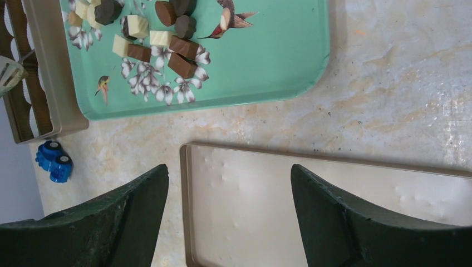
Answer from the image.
what's the side-to-side gap from the fingers to the tray at [262, 64]
Give it in m. 0.034 m right.
Determine how far the end effector tips are from the chocolate at [182, 66]. Give it in m. About 0.200 m.
how far do I still have to push forward to be even with the tray at [262, 64]
Give it in m. About 0.153 m.
